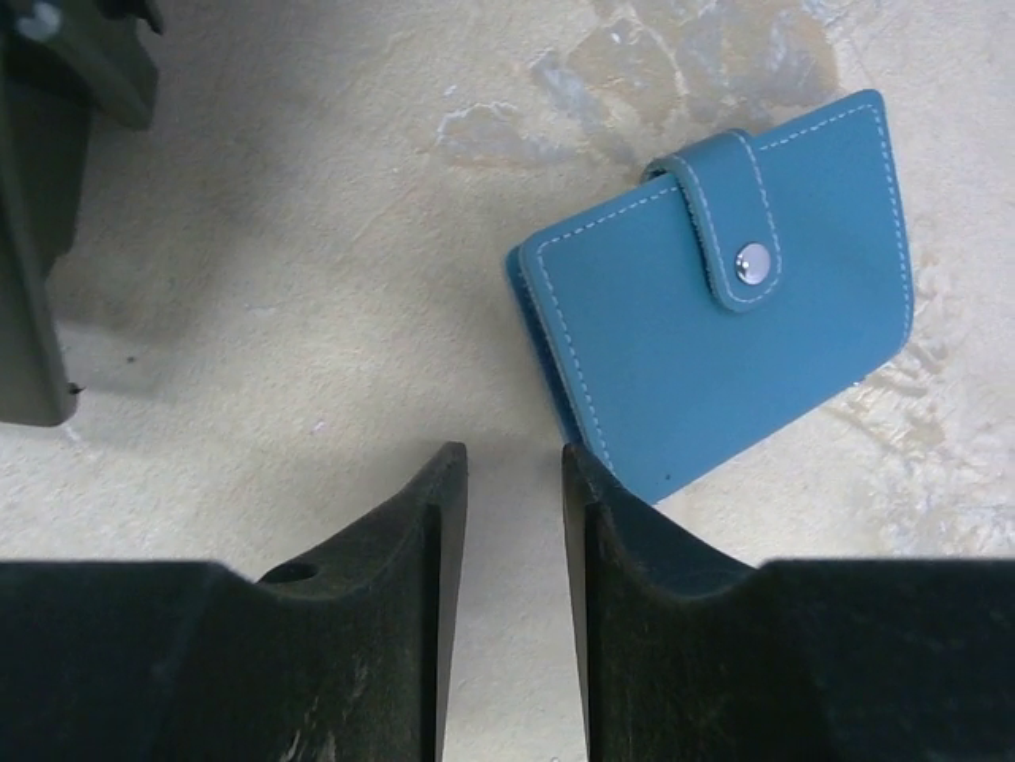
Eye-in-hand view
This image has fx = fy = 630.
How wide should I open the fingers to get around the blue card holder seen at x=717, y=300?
100 millimetres.
